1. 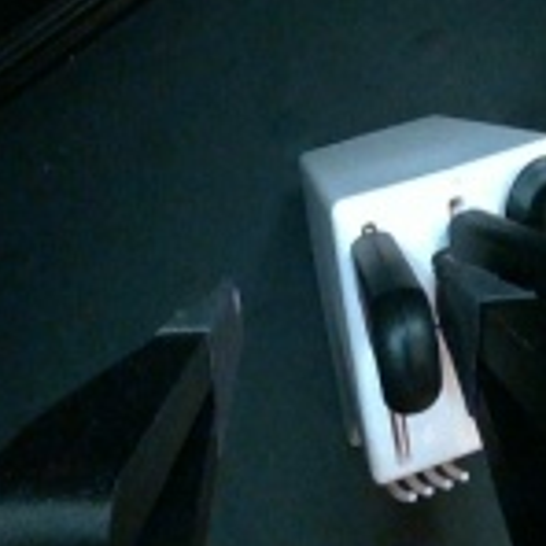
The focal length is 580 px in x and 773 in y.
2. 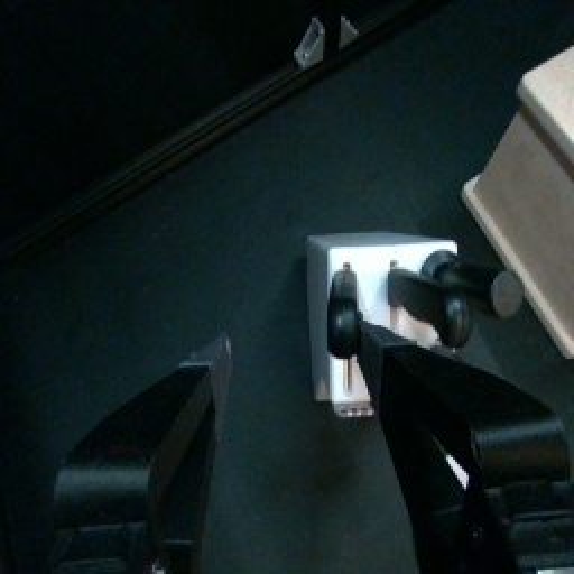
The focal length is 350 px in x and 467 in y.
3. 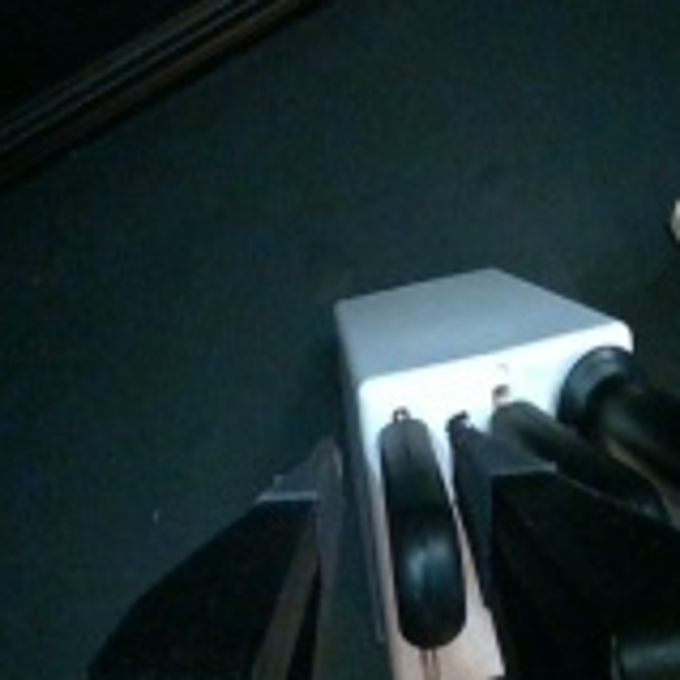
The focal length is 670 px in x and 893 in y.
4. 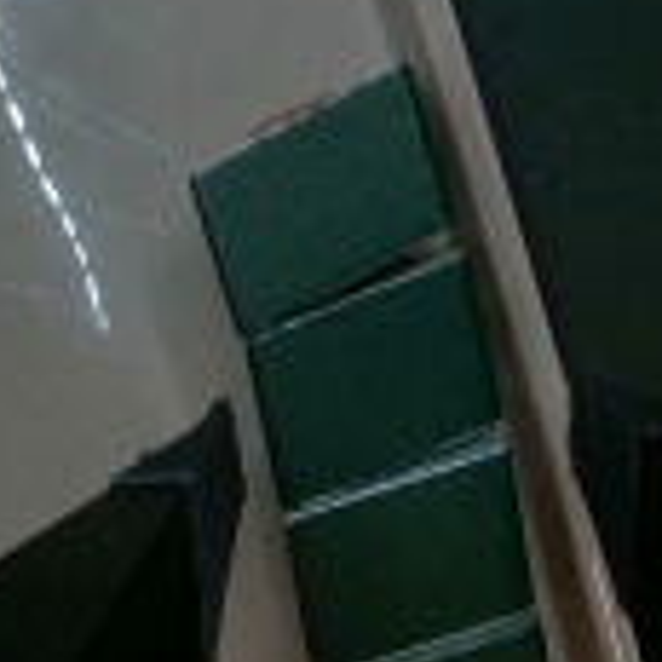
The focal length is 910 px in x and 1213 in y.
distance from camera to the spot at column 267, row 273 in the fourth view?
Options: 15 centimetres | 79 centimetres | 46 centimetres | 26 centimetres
15 centimetres
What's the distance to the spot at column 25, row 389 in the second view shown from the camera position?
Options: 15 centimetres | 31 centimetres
31 centimetres
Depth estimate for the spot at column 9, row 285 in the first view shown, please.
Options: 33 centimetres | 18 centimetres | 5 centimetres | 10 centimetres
33 centimetres
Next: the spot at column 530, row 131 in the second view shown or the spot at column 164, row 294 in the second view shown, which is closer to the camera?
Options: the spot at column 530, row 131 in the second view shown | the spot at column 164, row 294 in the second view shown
the spot at column 530, row 131 in the second view shown
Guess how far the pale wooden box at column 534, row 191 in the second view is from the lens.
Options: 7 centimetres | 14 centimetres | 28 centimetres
28 centimetres
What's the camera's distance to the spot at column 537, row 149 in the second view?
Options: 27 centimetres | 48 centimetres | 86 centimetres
27 centimetres
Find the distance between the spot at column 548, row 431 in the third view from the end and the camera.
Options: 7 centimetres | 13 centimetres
7 centimetres
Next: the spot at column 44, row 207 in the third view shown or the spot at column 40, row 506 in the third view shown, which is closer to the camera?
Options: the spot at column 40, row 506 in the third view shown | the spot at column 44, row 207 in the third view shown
the spot at column 40, row 506 in the third view shown
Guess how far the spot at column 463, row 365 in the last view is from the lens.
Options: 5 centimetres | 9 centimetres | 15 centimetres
15 centimetres
